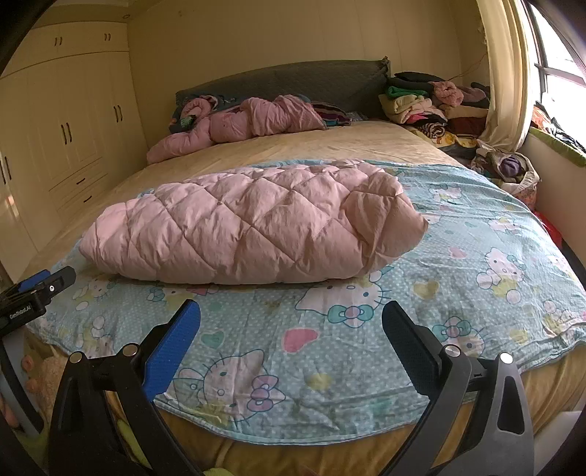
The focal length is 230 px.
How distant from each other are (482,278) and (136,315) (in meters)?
0.488

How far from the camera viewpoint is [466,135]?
1.166 m

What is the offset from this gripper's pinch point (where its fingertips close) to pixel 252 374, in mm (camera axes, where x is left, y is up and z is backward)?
(39, -93, -58)

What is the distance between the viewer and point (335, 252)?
235mm

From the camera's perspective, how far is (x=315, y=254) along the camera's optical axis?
0.238 meters

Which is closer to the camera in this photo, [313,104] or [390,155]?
[390,155]

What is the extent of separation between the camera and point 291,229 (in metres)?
0.244

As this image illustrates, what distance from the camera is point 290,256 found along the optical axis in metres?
0.244

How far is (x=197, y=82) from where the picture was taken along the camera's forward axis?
6.063ft

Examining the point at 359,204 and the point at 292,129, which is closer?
the point at 359,204

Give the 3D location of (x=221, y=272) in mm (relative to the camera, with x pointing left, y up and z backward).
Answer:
(84, -38, -260)

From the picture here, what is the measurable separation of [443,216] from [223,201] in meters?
0.392

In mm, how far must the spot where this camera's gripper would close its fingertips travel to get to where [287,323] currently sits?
115

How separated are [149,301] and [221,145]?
4.529 ft

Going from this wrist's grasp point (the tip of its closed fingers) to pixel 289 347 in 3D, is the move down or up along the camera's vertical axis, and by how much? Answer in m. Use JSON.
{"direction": "down", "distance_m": 0.071}

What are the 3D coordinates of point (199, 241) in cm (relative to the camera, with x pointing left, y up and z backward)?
(11.1, -0.1, -25.7)

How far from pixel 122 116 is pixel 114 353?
289.6 centimetres

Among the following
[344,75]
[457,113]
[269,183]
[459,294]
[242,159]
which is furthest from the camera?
[344,75]

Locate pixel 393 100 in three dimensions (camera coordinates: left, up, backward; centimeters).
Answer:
(-77.8, 106.7, -134.3)

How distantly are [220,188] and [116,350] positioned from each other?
0.287 meters

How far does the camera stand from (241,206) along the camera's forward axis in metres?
0.280

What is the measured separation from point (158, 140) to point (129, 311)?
2.846m

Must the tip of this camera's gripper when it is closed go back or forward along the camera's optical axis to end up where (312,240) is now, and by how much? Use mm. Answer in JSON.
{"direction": "forward", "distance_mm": 109}

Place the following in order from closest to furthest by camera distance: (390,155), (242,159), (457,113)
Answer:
(390,155) → (242,159) → (457,113)

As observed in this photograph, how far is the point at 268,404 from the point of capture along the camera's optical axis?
16.1 centimetres

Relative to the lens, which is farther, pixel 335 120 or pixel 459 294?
pixel 335 120

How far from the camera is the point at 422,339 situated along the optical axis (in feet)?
0.232
